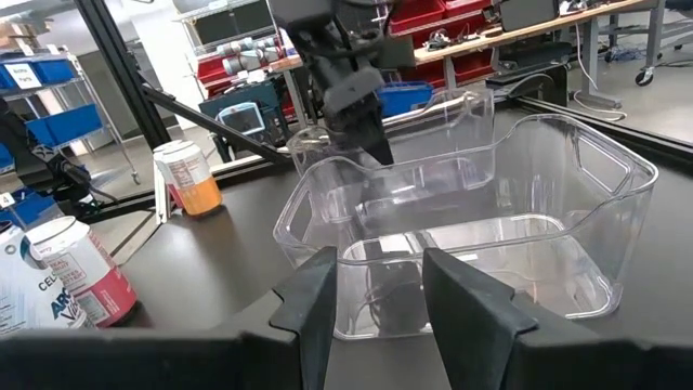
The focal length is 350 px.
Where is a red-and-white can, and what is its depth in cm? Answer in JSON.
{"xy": [81, 272], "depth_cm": 35.5}
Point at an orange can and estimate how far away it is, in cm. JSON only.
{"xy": [190, 179], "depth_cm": 58.7}
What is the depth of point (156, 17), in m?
4.061
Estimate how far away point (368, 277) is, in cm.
26.0
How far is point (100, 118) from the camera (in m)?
3.472
